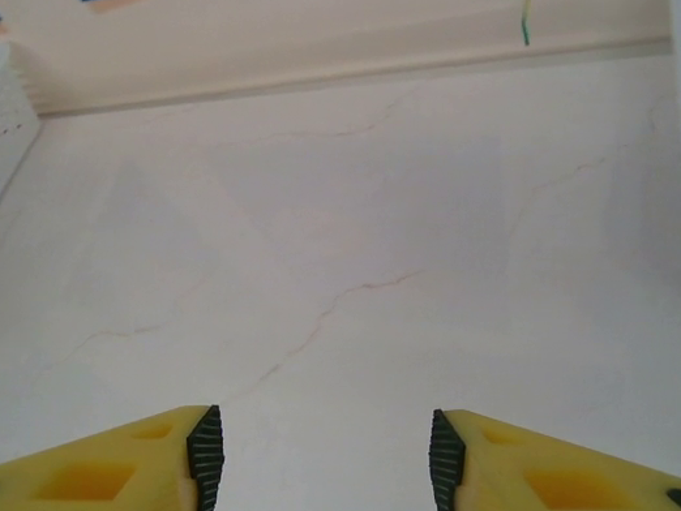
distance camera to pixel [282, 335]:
0.40m
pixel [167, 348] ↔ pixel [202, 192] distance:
0.17m
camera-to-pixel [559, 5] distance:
0.45m
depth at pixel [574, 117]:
0.43m
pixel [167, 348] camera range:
0.43m
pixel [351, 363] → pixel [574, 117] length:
0.27m
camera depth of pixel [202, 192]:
0.51m
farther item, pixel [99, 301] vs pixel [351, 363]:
pixel [99, 301]
